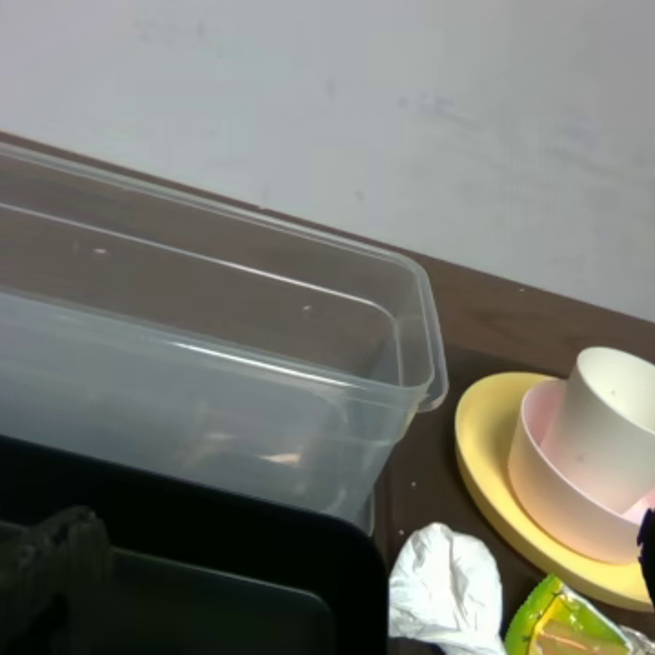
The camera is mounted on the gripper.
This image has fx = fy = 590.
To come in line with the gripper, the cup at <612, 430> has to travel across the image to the left.
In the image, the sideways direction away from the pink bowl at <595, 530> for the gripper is left.
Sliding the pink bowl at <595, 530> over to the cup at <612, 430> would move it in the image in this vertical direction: up.
